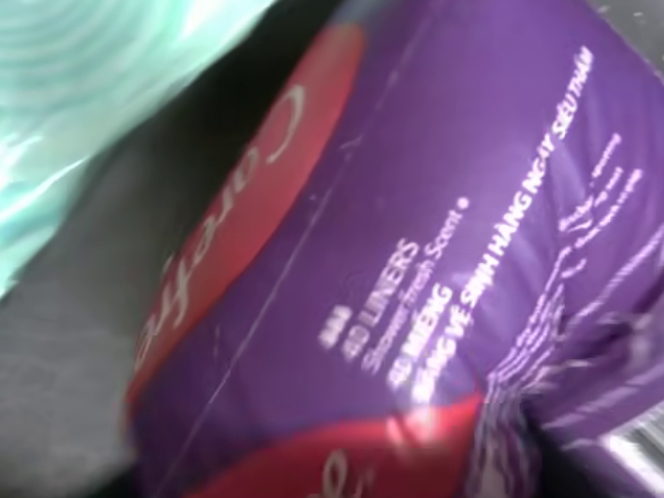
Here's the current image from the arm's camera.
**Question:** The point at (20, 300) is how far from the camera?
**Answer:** 10.4 cm.

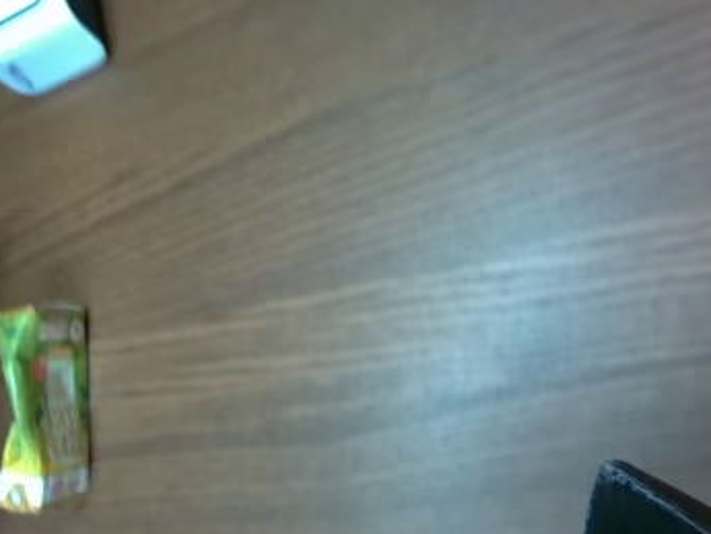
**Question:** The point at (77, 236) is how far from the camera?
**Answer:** 48.3 cm.

